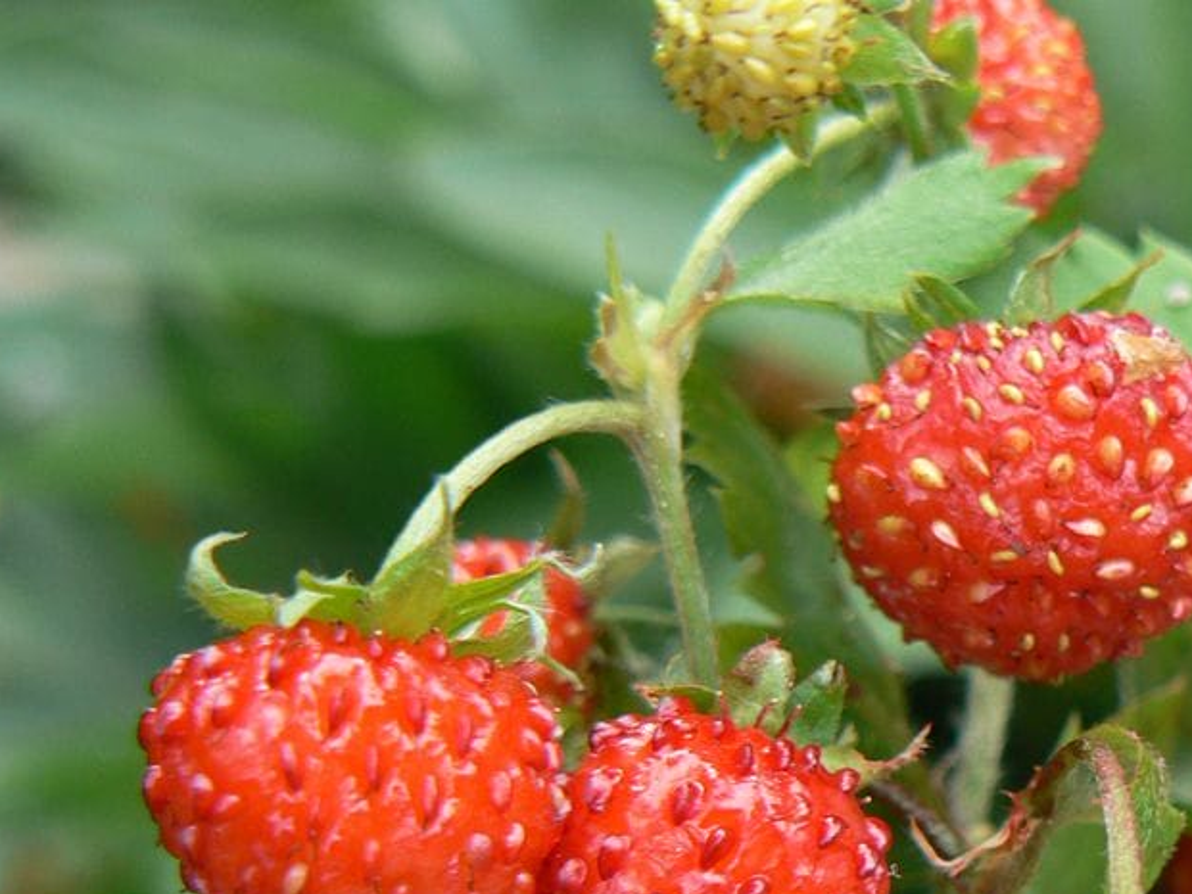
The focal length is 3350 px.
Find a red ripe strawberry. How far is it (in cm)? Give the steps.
Location: (356, 800)
Edges: (148, 714), (534, 875)
Apparent size = sqrt((534 - 148)^2 + (875 - 714)^2) = 418 px
True size ≈ 1.3 cm
Depth = focal length * true size / apparent size = 3350 * 1.3 / 418 = 10.4 cm
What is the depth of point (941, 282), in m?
0.111
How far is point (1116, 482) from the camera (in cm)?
11.0
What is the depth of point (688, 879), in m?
0.107
